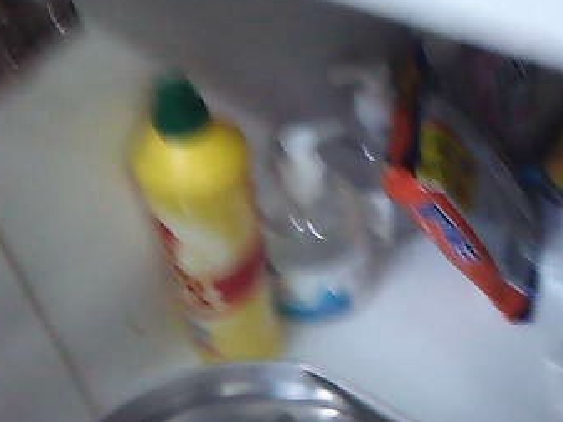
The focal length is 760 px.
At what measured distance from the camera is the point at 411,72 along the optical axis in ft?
1.76

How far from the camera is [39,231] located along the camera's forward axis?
397 mm

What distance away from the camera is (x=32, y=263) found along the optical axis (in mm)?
405

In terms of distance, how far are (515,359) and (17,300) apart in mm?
317

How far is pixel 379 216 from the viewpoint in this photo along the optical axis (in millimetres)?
532

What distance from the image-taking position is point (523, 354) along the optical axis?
1.682 feet

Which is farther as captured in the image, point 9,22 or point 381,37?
point 381,37

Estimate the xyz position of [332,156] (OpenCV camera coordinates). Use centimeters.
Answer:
(3.3, -3.5, 48.8)

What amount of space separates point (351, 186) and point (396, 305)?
107 mm

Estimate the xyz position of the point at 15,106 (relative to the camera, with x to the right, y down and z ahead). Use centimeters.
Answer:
(-11.7, -4.7, 34.7)

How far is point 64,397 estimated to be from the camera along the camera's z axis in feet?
1.56

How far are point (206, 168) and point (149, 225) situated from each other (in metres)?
0.09

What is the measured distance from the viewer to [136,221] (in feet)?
1.48

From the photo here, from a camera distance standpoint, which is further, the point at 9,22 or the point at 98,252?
the point at 98,252

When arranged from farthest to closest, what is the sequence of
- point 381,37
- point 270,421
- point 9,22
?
point 381,37, point 9,22, point 270,421

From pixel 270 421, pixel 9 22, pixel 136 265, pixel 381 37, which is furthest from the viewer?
pixel 381 37

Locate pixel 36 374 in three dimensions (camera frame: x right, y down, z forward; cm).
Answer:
(-13.8, 9.2, 44.5)

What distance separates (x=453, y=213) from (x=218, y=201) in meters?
0.16

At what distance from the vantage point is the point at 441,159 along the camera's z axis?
477mm

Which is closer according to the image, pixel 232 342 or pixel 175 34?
pixel 175 34

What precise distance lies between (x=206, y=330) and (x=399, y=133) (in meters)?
0.18

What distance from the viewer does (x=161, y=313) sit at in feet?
1.68

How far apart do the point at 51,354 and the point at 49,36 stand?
193mm
